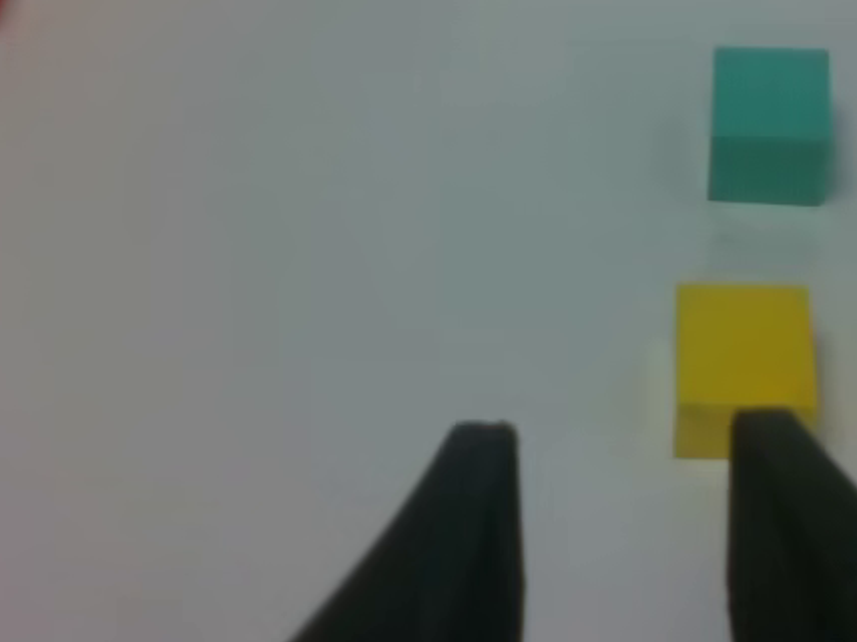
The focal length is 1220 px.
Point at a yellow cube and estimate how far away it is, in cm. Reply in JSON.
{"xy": [743, 358], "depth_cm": 36.1}
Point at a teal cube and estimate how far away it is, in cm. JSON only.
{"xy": [769, 125], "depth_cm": 40.9}
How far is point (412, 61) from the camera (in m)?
0.48
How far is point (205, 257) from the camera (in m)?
0.43
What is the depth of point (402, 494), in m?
0.37
